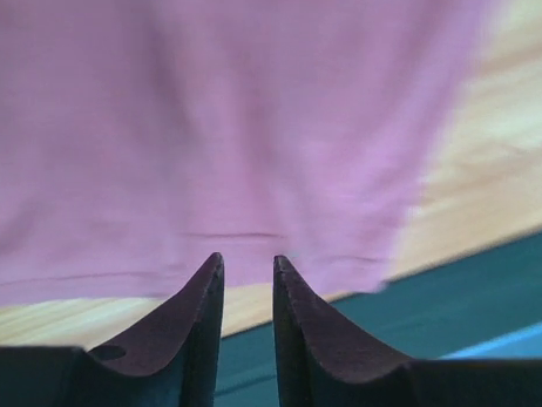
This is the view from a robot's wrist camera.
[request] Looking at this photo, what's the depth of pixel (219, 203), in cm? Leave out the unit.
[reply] 20.2
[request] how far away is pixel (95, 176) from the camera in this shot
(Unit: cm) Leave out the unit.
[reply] 17.7
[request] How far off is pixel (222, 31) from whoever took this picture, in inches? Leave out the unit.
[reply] 5.9
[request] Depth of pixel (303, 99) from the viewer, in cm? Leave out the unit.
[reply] 17.6
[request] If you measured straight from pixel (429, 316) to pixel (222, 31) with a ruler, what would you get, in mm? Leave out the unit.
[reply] 240
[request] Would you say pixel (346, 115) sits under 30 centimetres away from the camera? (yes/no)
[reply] Yes
